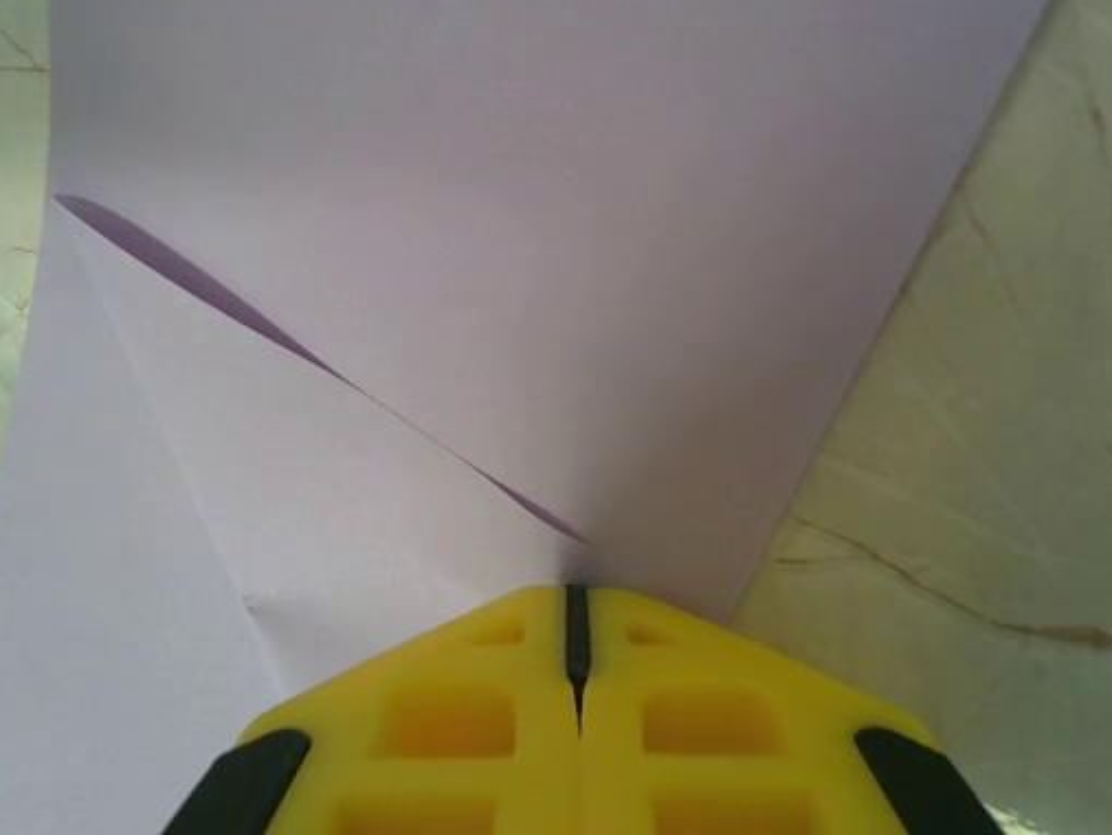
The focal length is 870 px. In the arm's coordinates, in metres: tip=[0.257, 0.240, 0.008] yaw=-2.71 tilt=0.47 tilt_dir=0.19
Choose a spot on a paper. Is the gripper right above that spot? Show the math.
Paper: at (561, 99)
Going straight down, the gripper lands at: (587, 627)
Offset right in the picture: about -0.001 m
Offset up in the picture: about 0.057 m
Picture right, in the arm's axes = (cos(yaw), sin(yaw)) = (cos(-2.71), sin(-2.71)) = (-0.908, -0.418)
Picture up, in the arm's axes = (-sin(yaw), cos(yaw)) = (0.418, -0.908)
Move = offset right * picture right + offset up * picture up = -0.001 * (-0.908, -0.418) + 0.057 * (0.418, -0.908) = (0.025, -0.051) m
New position = tip + move = (0.257, 0.240) + (0.025, -0.051) = (0.282, 0.189) m
Distance to move = sqrt(0.025^2 + (-0.051)^2) = 0.057 m
Lined up (within 0.02 m)? 0.057 >= 0.02, so no
